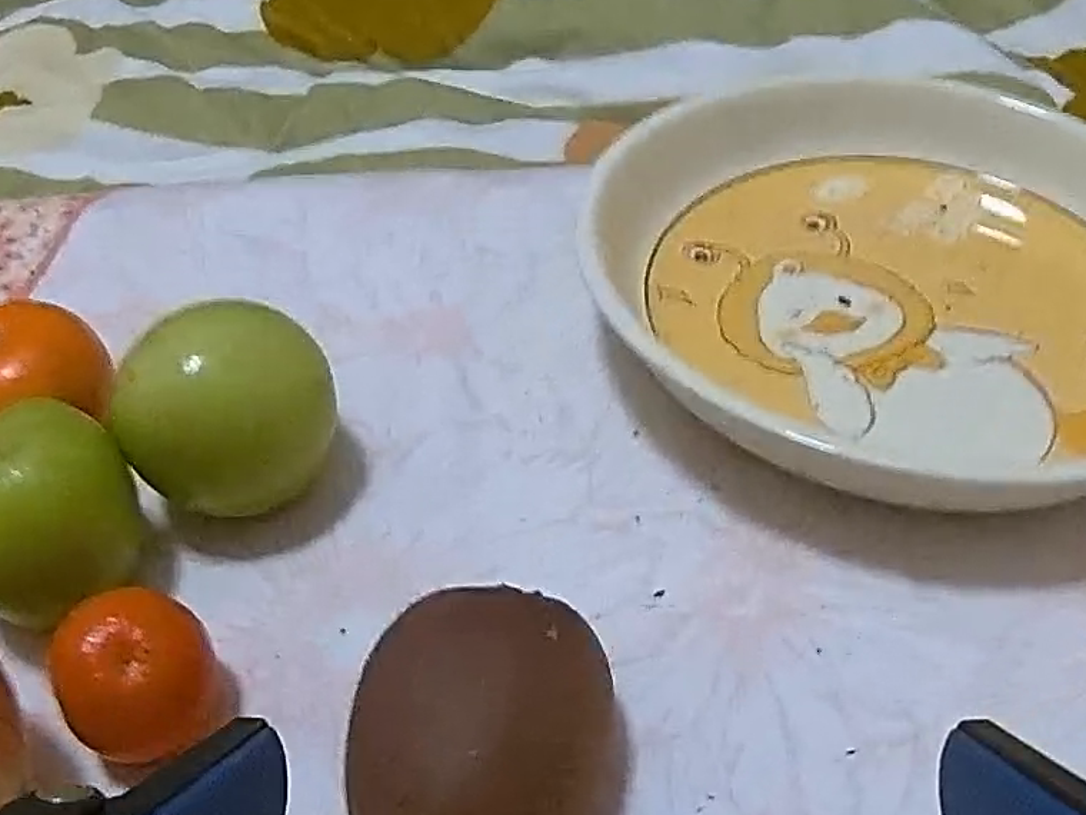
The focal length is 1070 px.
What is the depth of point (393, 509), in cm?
26.6
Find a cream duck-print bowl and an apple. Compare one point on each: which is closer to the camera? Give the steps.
Cream duck-print bowl: pixel (918, 292), depth ≈ 31.3 cm
Apple: pixel (219, 408), depth ≈ 23.7 cm
Comparison: 23.7 < 31.3
Answer: apple
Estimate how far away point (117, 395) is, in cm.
24.0
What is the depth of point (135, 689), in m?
0.201
